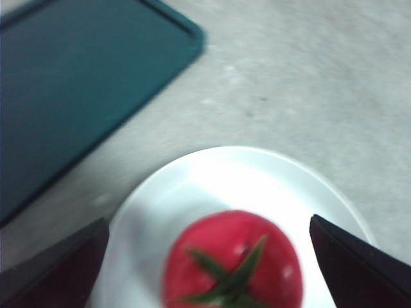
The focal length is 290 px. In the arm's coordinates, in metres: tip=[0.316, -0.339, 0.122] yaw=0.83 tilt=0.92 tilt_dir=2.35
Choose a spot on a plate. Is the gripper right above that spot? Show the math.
Plate: at (212, 180)
Spot straight below the gripper: (208, 246)
Gap right in the picture ≈ 0.006 m
Gap up in the picture ≈ 0.064 m
Picture right, in the arm's axes = (cos(yaw), sin(yaw)) = (cos(0.83), sin(0.83)) = (0.675, 0.738)
Picture up, in the arm's axes = (-sin(yaw), cos(yaw)) = (-0.738, 0.675)
Move = gap right * picture right + gap up * picture up = 0.006 * (0.675, 0.738) + 0.064 * (-0.738, 0.675) = (-0.043, 0.048) m
Goal = tip + move = (0.316, -0.339) + (-0.043, 0.048) = (0.273, -0.291) m
Length of the move = sqrt((-0.043)^2 + 0.048^2) = 0.064 m
Lined up (within 0.02 m)? 0.064 >= 0.02, so no
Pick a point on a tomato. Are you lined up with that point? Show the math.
Tomato: at (232, 263)
Spot straight below the gripper: (208, 246)
Gap right in the picture ≈ 0.012 m
Gap up in the picture ≈ -0.008 m
Picture right, in the arm's axes = (cos(yaw), sin(yaw)) = (cos(0.83), sin(0.83)) = (0.675, 0.738)
Picture up, in the arm's axes = (-sin(yaw), cos(yaw)) = (-0.738, 0.675)
Move = gap right * picture right + gap up * picture up = 0.012 * (0.675, 0.738) + (-0.008) * (-0.738, 0.675) = (0.014, 0.003) m
Goal = tip + move = (0.316, -0.339) + (0.014, 0.003) = (0.330, -0.336) m
Length of the move = sqrt(0.014^2 + 0.003^2) = 0.014 m
Lined up (within 0.02 m)? 0.014 < 0.02, so yes
